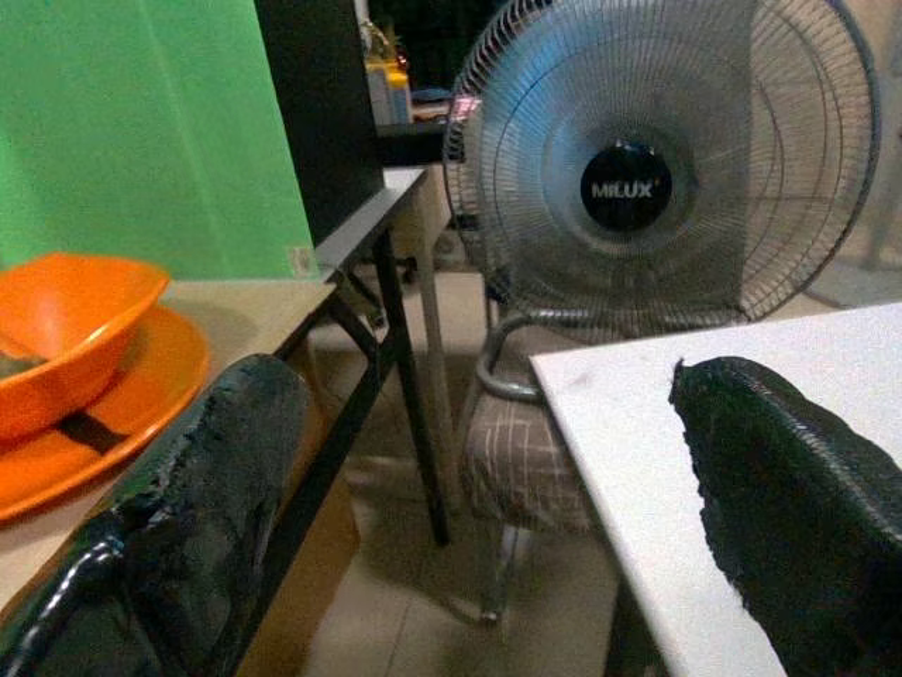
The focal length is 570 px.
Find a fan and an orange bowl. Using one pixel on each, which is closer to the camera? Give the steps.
Fan: at (658, 161), depth: about 59.8 cm
Orange bowl: at (73, 309), depth: about 41.3 cm
Comparison: 41.3 < 59.8
Closer to the camera: orange bowl
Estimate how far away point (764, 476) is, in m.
0.075
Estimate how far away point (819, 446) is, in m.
0.068
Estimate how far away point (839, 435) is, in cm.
7.0
